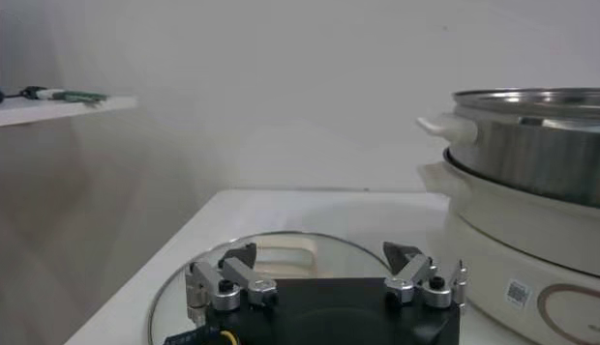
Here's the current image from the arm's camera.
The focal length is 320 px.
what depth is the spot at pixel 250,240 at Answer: approximately 0.492 m
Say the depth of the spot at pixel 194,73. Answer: approximately 0.648 m
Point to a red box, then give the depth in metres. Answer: not in this picture
